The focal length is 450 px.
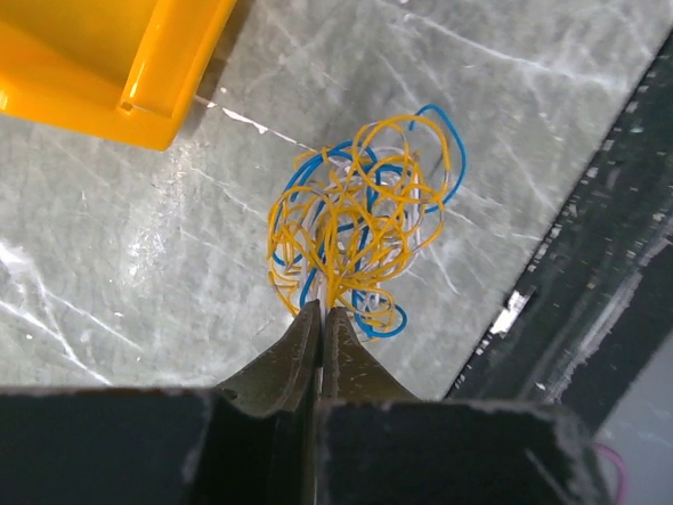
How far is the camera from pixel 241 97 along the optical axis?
21.7 centimetres

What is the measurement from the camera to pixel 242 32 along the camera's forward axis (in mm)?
208

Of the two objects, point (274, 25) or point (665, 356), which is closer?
point (274, 25)

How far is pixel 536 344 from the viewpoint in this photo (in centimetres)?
28.3

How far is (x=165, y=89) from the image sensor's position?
17.8 centimetres

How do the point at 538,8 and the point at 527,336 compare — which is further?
the point at 527,336

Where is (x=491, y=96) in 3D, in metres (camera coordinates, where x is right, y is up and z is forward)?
(0.080, 0.081, 0.230)

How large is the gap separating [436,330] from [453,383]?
4.4 cm

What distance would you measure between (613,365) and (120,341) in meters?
0.31

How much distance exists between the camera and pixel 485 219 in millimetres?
252

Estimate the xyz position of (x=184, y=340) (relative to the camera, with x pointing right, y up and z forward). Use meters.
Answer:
(-0.087, -0.050, 0.256)

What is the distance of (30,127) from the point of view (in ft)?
0.69

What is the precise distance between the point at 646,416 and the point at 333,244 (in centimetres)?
29.5

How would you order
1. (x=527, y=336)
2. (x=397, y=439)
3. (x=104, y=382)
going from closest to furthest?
1. (x=397, y=439)
2. (x=104, y=382)
3. (x=527, y=336)

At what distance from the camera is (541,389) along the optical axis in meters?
0.29

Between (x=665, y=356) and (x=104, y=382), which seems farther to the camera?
(x=665, y=356)

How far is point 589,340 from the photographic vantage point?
282 millimetres

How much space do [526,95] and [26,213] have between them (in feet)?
0.86

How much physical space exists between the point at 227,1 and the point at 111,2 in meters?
0.06

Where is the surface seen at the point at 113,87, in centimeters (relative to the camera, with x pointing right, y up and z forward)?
(-9.9, 7.3, 20.0)

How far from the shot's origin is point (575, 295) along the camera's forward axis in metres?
0.27

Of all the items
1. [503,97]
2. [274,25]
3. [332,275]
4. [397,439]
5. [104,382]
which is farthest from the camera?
[104,382]

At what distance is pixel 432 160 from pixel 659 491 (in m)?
0.33
